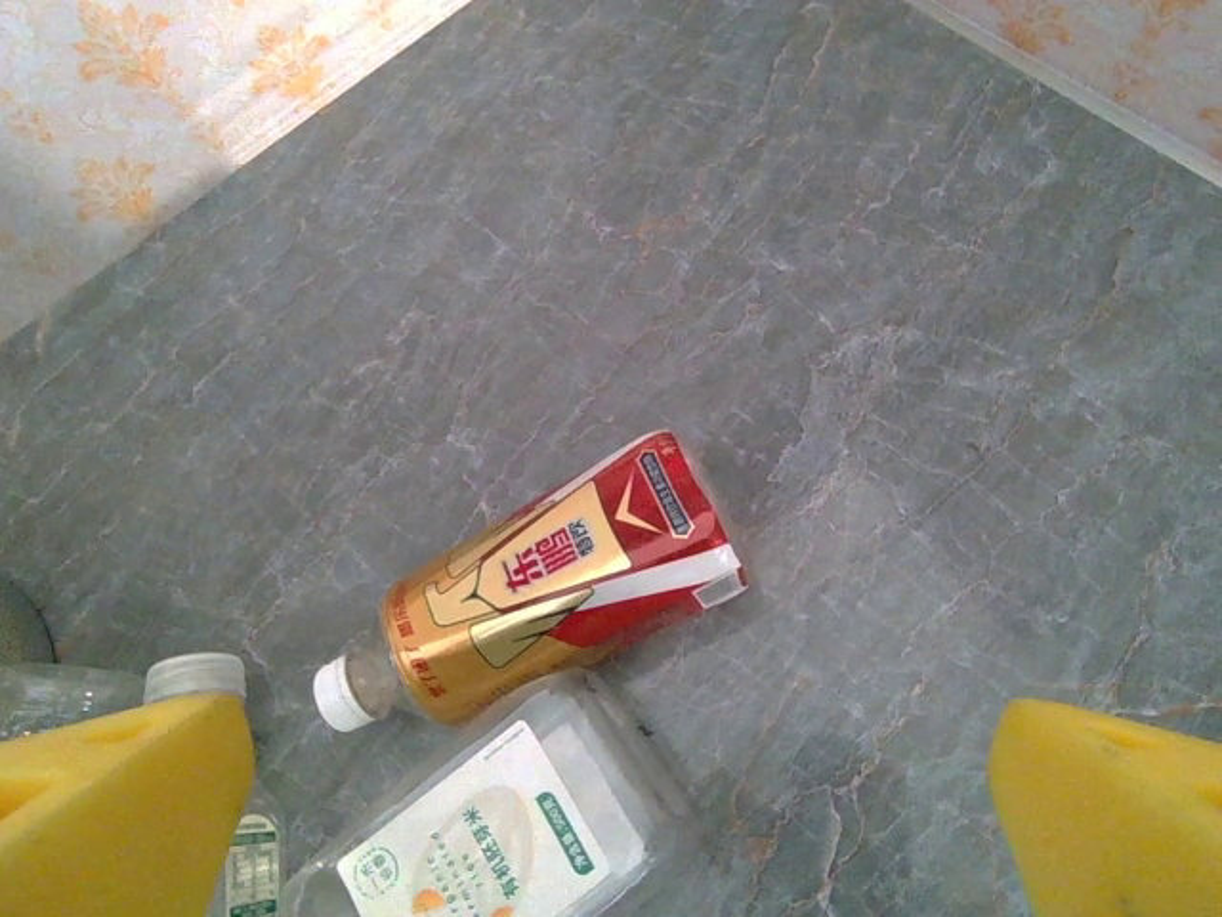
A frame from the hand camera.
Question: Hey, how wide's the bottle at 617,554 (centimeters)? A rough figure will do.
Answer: My estimate is 6 centimeters.

